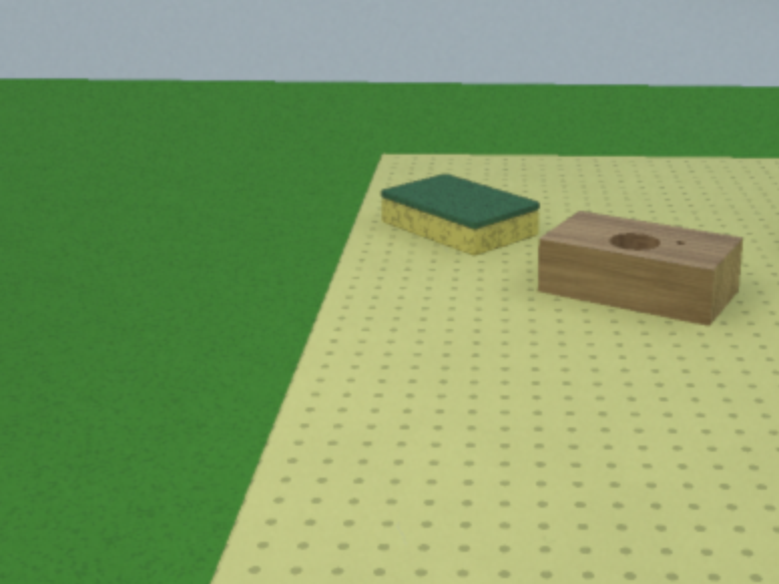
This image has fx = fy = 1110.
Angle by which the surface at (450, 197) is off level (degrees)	0
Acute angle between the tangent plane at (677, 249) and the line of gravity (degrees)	90
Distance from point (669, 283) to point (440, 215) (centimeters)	17.8
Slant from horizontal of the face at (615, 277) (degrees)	90
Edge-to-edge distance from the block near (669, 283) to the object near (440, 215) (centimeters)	4.9
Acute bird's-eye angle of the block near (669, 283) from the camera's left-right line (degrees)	32
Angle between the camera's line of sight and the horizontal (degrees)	22
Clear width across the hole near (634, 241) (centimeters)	3.0
